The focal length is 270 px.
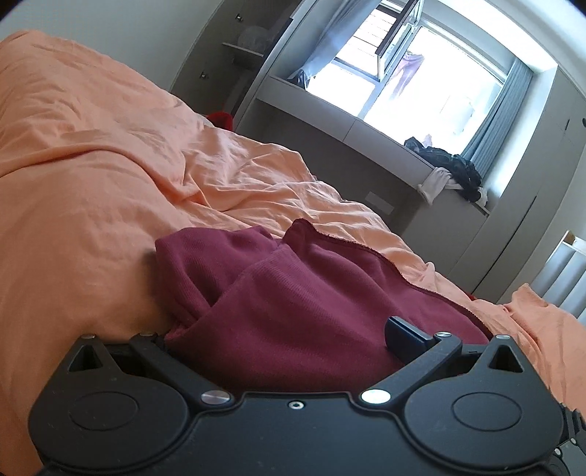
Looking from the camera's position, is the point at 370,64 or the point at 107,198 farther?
the point at 370,64

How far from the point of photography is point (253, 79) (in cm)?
145.1

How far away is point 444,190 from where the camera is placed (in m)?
1.588

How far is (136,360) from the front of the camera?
79 millimetres

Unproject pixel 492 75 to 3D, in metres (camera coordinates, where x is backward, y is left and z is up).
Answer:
(-1.703, -1.901, 1.727)

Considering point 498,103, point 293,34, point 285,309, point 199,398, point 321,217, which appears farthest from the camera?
point 498,103

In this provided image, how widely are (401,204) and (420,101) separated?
3.382ft

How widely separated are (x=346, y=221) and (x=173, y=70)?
1.778m

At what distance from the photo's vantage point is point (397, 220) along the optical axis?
2036mm

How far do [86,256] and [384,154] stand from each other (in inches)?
70.48

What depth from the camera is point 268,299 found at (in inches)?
5.12

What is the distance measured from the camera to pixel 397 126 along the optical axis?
2177 millimetres

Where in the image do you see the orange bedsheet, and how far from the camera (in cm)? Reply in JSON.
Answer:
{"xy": [92, 165], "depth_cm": 14.7}

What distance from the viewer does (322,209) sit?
0.550 metres

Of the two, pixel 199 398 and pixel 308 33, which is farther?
pixel 308 33

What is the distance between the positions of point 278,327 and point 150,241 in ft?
0.314

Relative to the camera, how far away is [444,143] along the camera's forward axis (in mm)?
2092

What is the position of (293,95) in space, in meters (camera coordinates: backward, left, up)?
(-1.633, 0.021, 1.063)

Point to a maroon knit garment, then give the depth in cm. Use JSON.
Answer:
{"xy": [293, 293], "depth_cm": 13.6}
